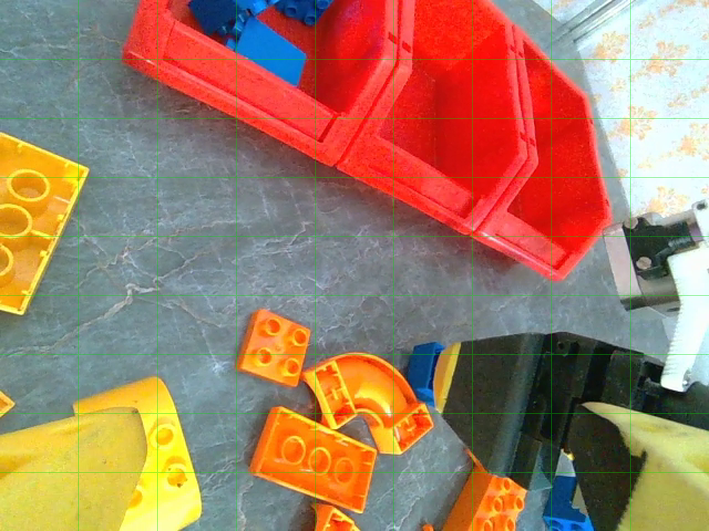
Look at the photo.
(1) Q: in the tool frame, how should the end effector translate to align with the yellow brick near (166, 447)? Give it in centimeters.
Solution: 7.3 cm left / 6.4 cm down
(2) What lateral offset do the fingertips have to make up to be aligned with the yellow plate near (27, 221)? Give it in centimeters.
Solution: 12.2 cm left
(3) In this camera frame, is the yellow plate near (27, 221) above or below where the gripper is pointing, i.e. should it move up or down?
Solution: Up
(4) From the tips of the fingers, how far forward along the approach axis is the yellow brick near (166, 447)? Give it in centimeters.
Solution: About 5.0 cm
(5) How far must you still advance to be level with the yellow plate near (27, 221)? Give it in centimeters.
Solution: About 8.1 cm
